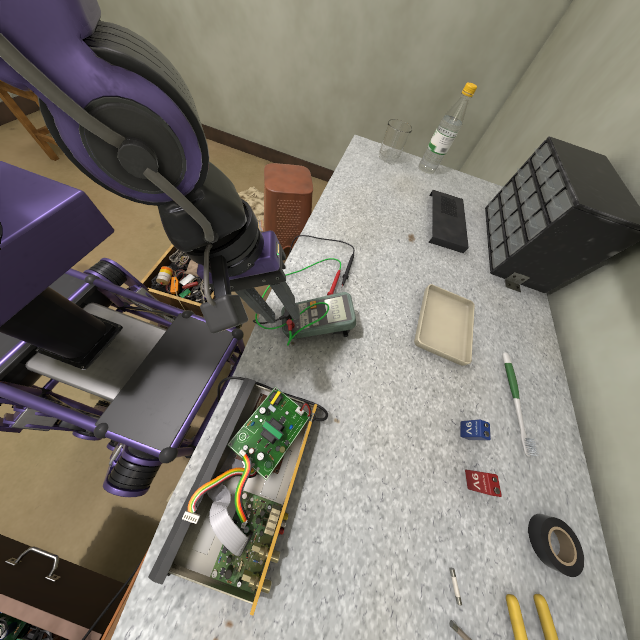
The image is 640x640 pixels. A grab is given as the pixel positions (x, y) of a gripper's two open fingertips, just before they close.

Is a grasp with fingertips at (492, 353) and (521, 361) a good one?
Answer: No

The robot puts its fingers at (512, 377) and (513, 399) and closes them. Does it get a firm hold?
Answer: No

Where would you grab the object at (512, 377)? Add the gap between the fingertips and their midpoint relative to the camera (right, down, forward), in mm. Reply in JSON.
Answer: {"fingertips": [[497, 384], [528, 393]], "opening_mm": 65, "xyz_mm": [375, 134, 438]}

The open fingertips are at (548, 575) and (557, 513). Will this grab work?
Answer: Yes

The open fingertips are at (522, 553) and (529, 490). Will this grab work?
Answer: No

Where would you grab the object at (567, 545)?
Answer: [[546, 506], [557, 581]]

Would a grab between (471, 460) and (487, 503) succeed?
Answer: Yes

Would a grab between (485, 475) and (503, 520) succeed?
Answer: No

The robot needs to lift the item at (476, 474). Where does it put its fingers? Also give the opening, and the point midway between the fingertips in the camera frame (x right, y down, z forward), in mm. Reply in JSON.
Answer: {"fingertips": [[461, 466], [496, 497]], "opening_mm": 60, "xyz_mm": [238, 242, 338]}

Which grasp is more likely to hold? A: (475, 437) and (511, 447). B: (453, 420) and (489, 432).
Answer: B

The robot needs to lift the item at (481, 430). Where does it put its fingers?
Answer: [[462, 407], [480, 454]]

